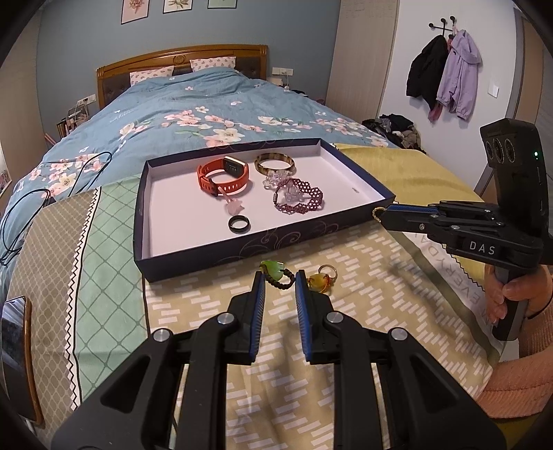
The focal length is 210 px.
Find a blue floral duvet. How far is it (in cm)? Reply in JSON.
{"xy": [214, 107], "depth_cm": 84.8}
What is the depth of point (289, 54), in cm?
185.0
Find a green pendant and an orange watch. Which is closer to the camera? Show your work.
Green pendant: at (273, 268), depth ≈ 13.0 cm
Orange watch: at (233, 166), depth ≈ 28.0 cm
Comparison: 13.0 < 28.0
Closer: green pendant
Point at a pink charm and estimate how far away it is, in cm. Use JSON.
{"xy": [235, 207], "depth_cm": 23.8}
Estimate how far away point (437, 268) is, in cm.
20.4
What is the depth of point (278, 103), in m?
1.072
